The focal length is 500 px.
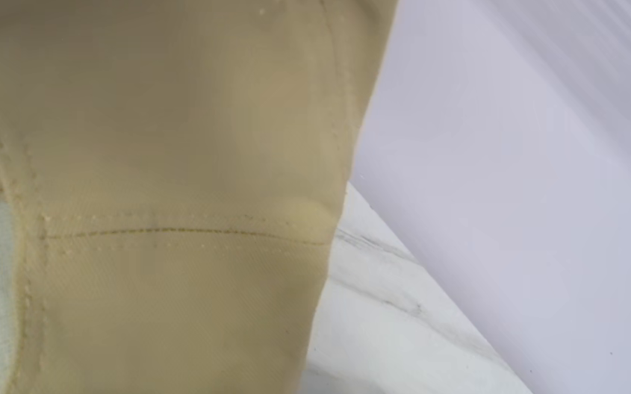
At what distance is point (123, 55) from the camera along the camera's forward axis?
9.9 cm

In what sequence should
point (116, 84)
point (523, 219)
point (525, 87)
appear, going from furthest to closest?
point (523, 219), point (525, 87), point (116, 84)

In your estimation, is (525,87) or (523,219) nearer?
(525,87)

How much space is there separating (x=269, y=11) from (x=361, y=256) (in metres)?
0.389

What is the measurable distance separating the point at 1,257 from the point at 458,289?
524 millimetres

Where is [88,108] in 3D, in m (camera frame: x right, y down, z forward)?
(-0.046, -0.016, 0.098)

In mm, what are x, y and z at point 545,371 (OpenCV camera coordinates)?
(239, 175, 551)

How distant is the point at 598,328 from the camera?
1.672 feet

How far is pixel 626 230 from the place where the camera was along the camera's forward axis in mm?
467

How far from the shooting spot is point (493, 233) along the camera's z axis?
52.4cm

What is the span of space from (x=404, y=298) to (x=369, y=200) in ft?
0.385

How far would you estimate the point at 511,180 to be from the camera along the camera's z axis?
49.7cm

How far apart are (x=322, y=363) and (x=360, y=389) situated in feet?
0.134

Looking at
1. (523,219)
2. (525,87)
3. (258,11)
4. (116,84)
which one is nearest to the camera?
(116,84)

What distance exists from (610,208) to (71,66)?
477 mm

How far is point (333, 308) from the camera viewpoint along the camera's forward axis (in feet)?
1.444

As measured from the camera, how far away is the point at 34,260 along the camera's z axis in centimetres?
9.3

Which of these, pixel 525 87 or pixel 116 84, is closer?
pixel 116 84

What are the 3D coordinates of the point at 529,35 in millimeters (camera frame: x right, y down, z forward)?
(169, -118, 449)

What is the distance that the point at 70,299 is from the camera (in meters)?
0.100

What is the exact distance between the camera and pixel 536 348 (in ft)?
1.795

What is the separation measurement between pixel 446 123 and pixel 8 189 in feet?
1.503

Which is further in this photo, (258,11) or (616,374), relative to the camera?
(616,374)
